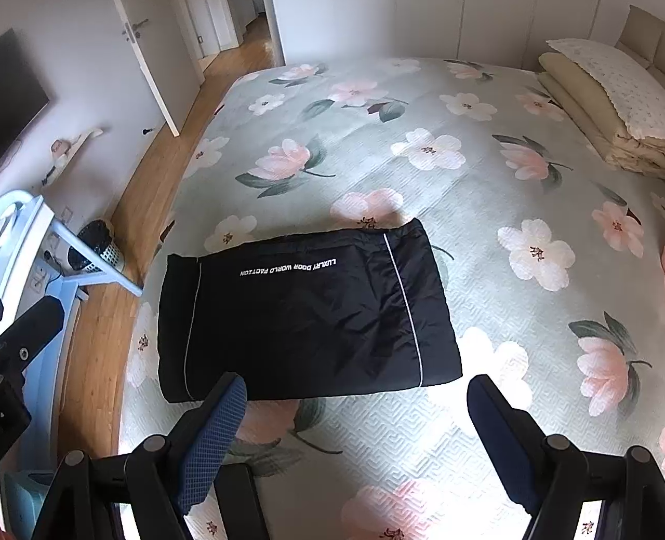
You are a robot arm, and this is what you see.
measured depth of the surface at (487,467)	42.5 centimeters
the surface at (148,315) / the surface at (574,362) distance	92.9 centimeters
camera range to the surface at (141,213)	168.4 centimeters
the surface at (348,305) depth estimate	52.0 centimeters
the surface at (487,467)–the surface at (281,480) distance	35.4 centimeters
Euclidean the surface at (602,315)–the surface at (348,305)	57.2 centimeters
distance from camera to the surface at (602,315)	52.2 centimeters
